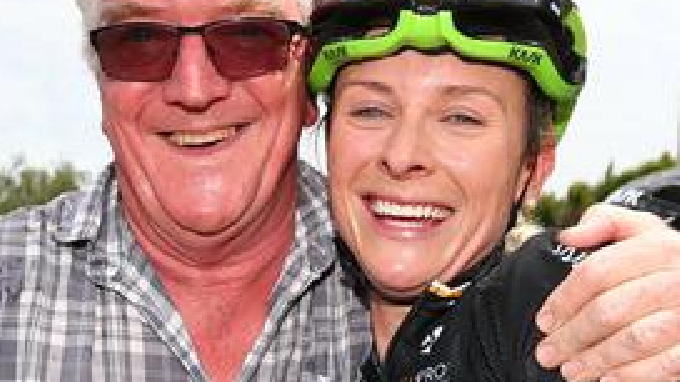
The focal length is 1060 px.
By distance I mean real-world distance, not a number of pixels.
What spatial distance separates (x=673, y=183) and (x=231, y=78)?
0.88 metres

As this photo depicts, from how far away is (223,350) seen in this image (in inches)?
70.2

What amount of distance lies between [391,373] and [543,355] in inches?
12.3

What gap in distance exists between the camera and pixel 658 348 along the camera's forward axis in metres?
1.13

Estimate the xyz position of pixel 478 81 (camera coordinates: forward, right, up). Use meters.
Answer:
(1.58, 0.21, 0.16)

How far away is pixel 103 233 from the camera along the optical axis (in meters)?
1.81

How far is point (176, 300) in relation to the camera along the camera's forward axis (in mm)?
1824

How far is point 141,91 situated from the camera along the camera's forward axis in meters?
1.84

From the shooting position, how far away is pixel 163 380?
5.55 ft

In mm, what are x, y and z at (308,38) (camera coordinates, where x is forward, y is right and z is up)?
(1833, -52, 259)

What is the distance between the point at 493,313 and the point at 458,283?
23 cm

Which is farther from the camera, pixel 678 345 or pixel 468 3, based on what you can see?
pixel 468 3

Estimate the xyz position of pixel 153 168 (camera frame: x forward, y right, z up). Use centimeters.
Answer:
(182, -31, 4)

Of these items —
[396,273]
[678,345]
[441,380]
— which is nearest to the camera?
[678,345]

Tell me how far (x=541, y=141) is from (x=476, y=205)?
0.21 meters

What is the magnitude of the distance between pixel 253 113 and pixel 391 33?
1.18 ft

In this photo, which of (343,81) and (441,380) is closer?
(441,380)

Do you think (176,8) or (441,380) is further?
(176,8)

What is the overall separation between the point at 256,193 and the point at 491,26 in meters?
0.49

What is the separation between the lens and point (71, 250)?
1780mm

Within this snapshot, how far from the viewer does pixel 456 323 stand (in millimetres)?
1373

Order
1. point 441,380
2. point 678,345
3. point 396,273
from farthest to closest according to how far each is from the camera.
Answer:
point 396,273 > point 441,380 > point 678,345

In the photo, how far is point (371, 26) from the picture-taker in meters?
1.63
